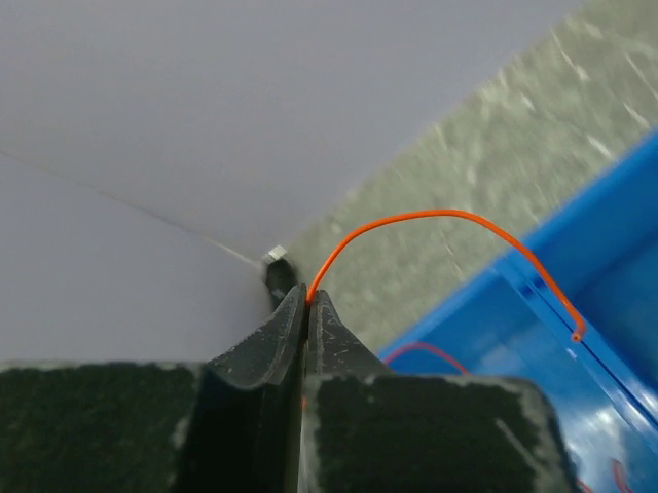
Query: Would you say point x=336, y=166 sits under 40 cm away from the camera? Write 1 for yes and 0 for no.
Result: 0
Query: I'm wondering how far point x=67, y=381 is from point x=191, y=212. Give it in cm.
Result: 62.9
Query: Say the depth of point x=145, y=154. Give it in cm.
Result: 53.7
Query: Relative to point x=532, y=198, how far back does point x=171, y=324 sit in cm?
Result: 9.6
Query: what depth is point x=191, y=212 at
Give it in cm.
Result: 62.9
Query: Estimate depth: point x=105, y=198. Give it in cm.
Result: 56.7
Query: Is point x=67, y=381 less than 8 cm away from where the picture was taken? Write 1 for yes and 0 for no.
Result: 1
